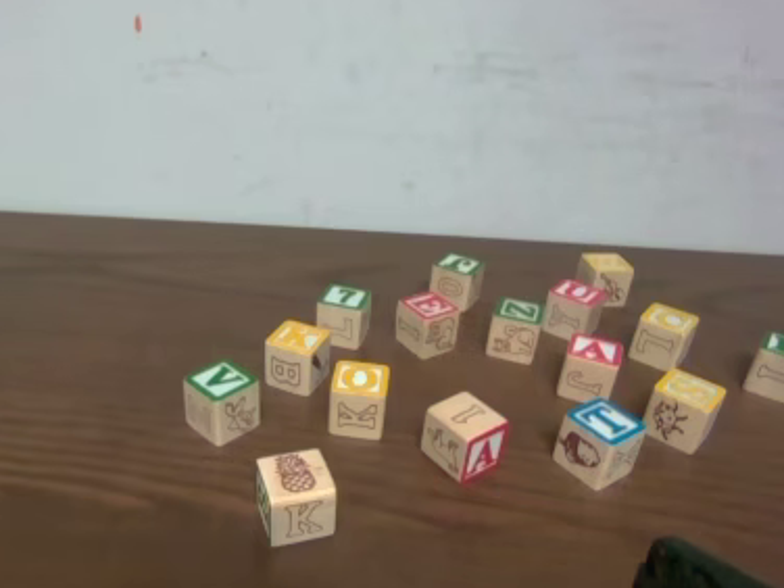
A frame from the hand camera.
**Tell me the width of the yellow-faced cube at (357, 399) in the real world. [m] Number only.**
0.029

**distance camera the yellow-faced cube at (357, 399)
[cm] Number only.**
35.9

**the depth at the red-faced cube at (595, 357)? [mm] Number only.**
392

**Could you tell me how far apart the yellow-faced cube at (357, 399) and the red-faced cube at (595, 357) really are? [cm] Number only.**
14.6

